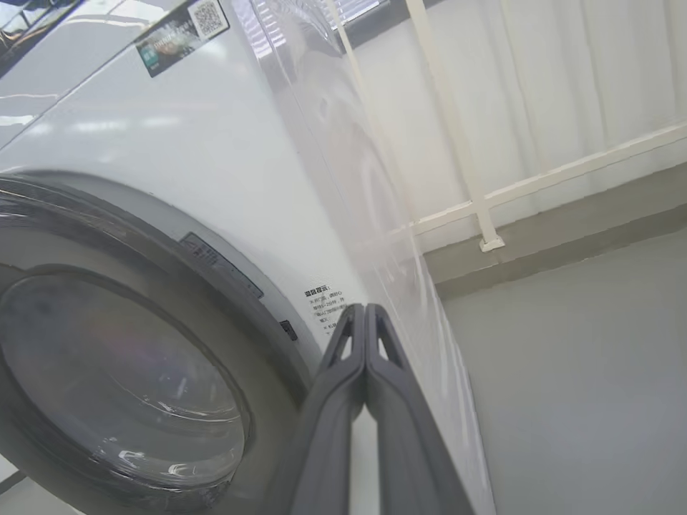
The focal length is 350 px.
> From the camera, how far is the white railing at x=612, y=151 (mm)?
877 millimeters
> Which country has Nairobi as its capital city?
Nairobi is the capital of Kenya.
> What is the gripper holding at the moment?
Nothing that can be seen.
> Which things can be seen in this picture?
A white washing machine with stickers on it, a pale railing, a grey floor with a raised ledge, and the gripper's dark fingers are in view.
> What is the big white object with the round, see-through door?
It is a front-loading washing machine.
